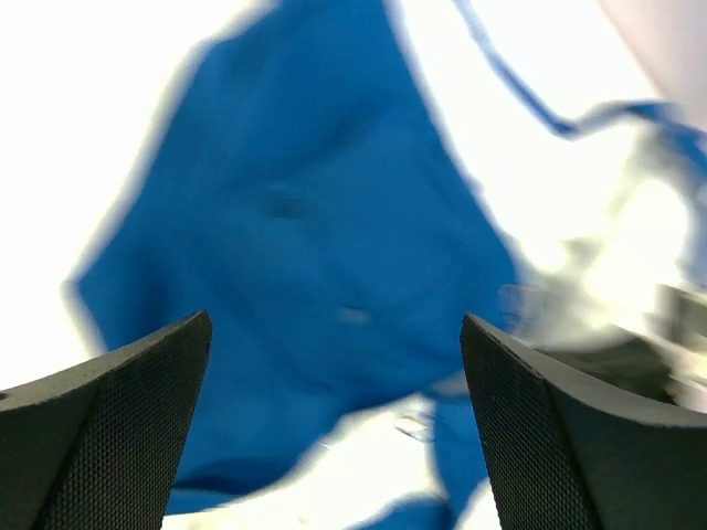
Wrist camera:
What's the depth of pixel (72, 193) in this frame?
A. 40.0cm
B. 27.0cm
B
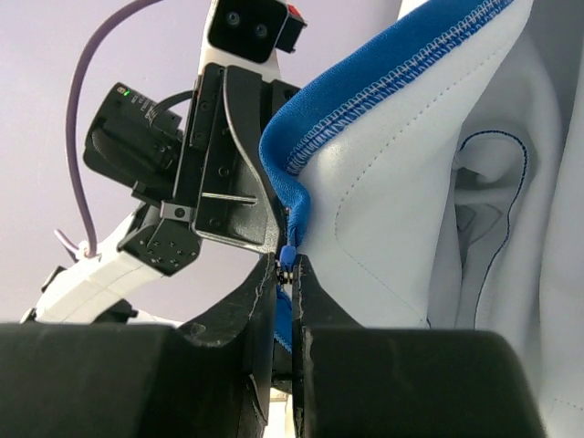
What's the depth of pixel (494, 98) in this frame?
A. 49.7cm
B. 109.2cm
C. 240.0cm
D. 22.6cm
D
